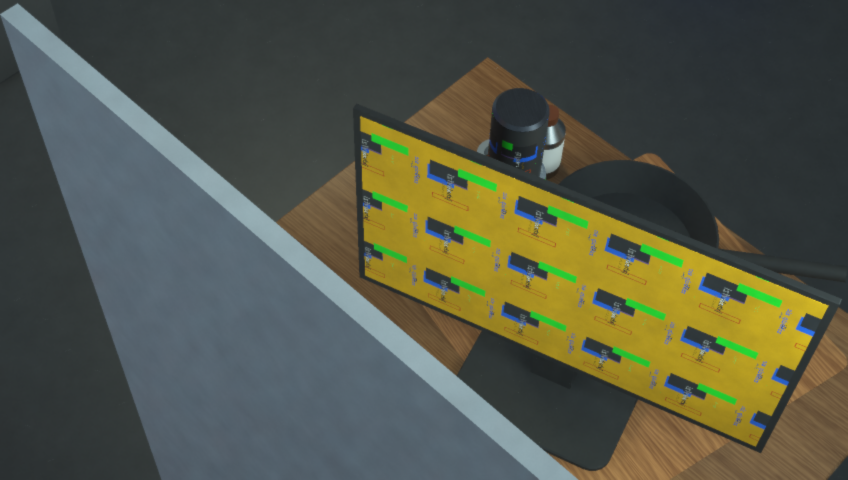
the can seen at (519, 129) distance from lens = 5 ft
more distant of the spot at pixel (35, 233) / the spot at pixel (625, 370) = the spot at pixel (35, 233)
camera-to-monitor seen at (578, 298) distance = 5 ft
the spot at pixel (775, 460) depth from viewpoint = 5 ft
the spot at pixel (687, 405) distance to camera = 5 ft
distance between the spot at pixel (35, 233) and the monitor seen at (578, 298) = 5 ft
range to the spot at pixel (297, 437) = 4 ft
dist the spot at pixel (297, 437) to the spot at pixel (775, 460) = 2 ft
